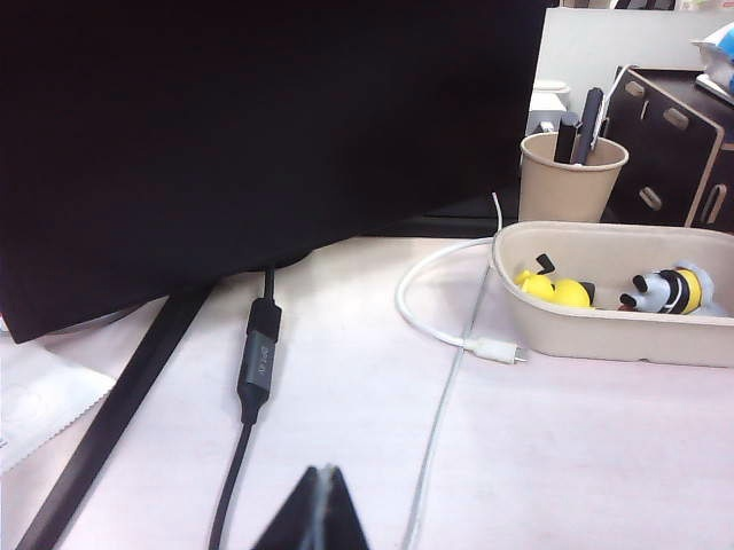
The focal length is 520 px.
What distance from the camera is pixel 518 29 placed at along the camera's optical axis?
13.63 inches

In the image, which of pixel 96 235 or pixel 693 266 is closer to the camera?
pixel 96 235

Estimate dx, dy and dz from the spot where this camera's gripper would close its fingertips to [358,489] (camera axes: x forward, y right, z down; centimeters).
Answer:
(15.7, 0.0, 6.5)

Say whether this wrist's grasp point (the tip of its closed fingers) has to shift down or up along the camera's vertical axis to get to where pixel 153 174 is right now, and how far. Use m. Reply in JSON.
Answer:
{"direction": "up", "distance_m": 0.091}

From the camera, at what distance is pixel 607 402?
0.30 meters

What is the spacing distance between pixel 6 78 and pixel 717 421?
0.39 m

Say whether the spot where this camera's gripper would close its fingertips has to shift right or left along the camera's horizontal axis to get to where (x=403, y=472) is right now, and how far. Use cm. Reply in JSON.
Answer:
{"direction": "right", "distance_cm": 2.2}

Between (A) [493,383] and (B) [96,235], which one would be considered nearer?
(B) [96,235]

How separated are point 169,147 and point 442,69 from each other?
173 millimetres

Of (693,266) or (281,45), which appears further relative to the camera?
(693,266)

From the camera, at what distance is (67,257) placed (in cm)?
26.9

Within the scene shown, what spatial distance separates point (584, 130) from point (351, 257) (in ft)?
0.68

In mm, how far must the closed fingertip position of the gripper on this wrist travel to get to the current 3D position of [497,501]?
179

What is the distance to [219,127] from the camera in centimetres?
27.6

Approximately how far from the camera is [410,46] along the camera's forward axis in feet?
1.02

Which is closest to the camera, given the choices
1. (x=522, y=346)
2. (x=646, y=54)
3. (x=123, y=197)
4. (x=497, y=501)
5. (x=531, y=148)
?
(x=497, y=501)

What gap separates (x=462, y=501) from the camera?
0.25m

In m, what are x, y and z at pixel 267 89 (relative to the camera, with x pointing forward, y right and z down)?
(0.278, -0.058, -0.099)

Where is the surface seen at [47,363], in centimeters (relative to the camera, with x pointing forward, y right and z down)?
(32.1, -20.2, 5.4)

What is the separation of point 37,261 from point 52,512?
0.395 feet

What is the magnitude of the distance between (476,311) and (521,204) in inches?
4.02

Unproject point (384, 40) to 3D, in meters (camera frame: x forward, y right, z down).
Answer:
(0.300, 0.005, -0.135)

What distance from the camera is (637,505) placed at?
24.6 cm

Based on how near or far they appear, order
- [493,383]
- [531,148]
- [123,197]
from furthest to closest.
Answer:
[531,148]
[493,383]
[123,197]

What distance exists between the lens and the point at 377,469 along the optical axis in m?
0.26

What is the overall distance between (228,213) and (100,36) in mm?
108

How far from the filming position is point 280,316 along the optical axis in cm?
34.0
